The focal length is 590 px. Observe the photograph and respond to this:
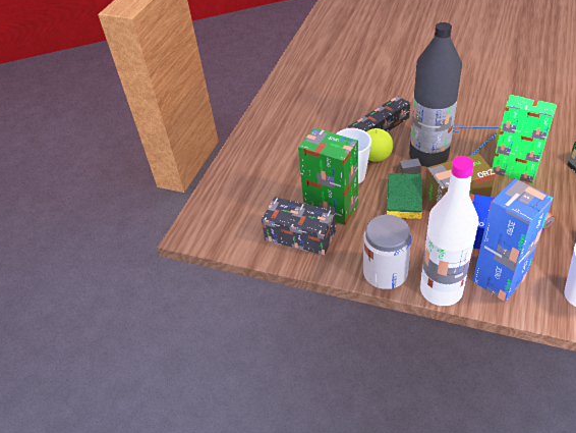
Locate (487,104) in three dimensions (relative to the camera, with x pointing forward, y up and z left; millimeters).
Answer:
(1397, 273, -489)

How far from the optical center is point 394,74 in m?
1.514

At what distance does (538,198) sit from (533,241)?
0.290 ft

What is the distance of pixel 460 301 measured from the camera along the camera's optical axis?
102.0cm

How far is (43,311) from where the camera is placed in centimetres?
214.9

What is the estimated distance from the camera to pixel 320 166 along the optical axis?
3.558 feet

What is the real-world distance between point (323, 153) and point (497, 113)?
0.552 m

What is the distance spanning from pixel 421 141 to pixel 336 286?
14.96 inches

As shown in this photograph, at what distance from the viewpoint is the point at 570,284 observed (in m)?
0.971

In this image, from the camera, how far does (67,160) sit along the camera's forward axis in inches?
107.14

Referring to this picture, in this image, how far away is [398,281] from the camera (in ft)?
3.399

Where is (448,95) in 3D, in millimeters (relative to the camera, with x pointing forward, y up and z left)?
(1128, 238, -315)

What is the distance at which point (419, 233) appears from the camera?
1.135 meters

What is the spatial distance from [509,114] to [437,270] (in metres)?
0.378

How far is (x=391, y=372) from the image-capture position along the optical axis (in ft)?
6.081

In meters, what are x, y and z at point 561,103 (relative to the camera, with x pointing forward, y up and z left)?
(1.377, 0.274, -0.663)
